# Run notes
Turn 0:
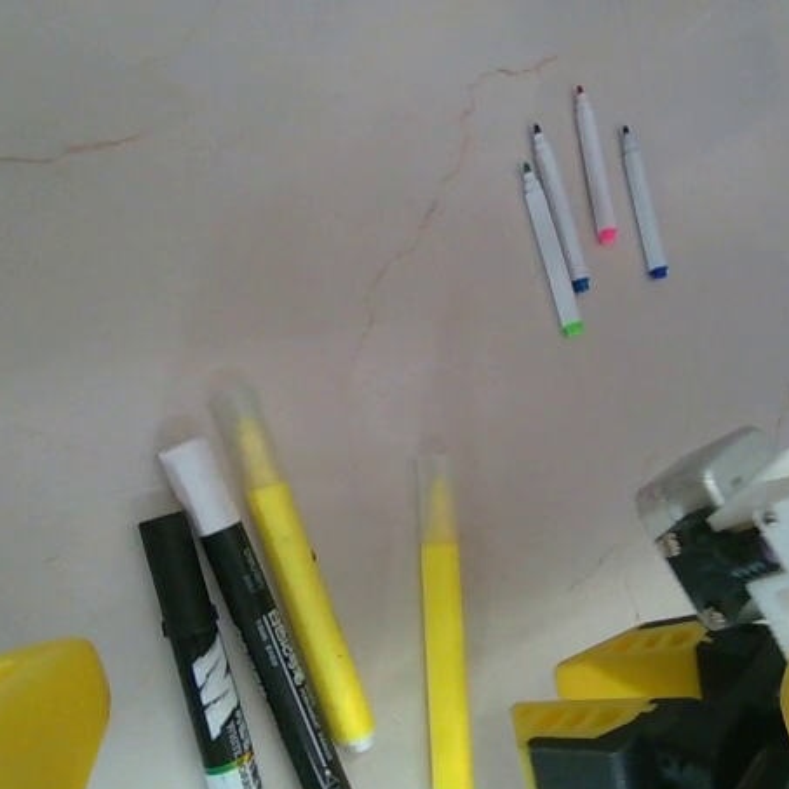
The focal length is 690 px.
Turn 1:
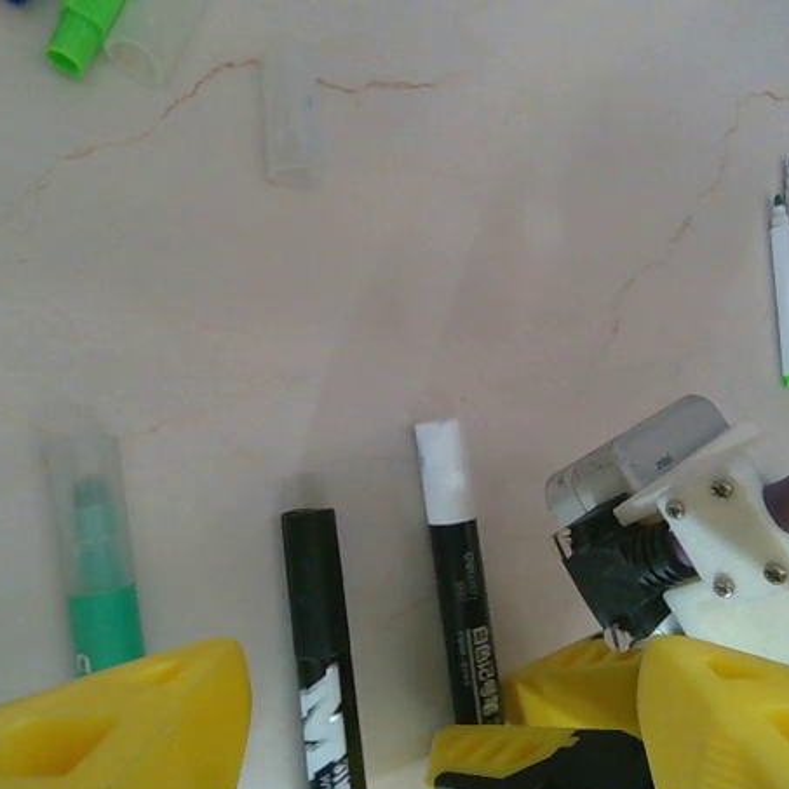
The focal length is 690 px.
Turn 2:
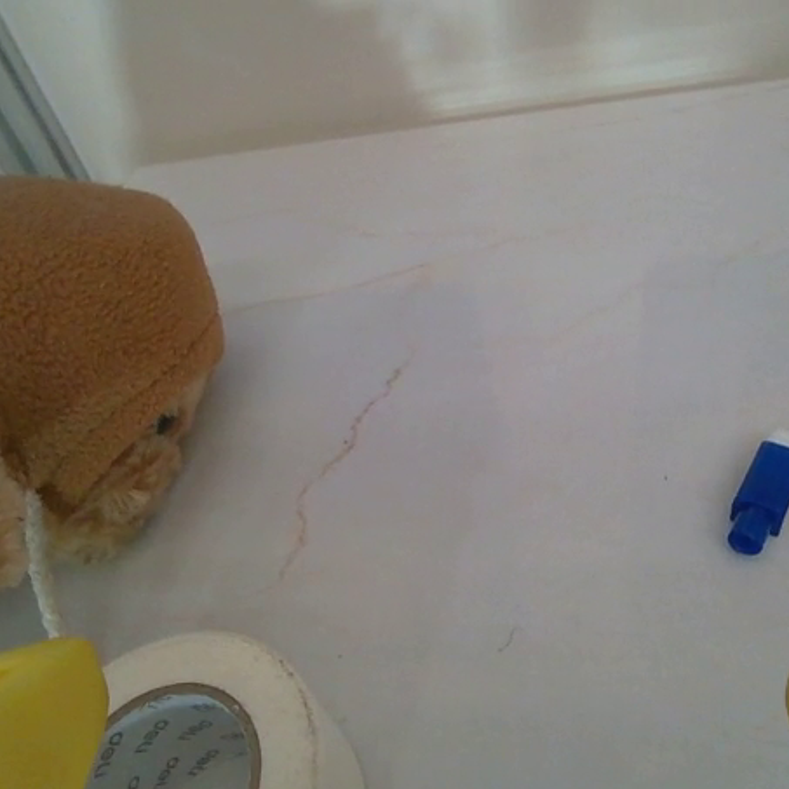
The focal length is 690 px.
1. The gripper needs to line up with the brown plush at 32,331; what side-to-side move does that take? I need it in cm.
left: 11.1 centimetres
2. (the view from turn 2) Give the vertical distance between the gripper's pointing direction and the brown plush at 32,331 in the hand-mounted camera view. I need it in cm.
up: 1.3 centimetres
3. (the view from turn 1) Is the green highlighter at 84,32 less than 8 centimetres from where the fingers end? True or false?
false
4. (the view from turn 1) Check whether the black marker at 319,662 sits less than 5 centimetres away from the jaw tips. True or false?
false
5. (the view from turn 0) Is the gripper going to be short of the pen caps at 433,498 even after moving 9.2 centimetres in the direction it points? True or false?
true
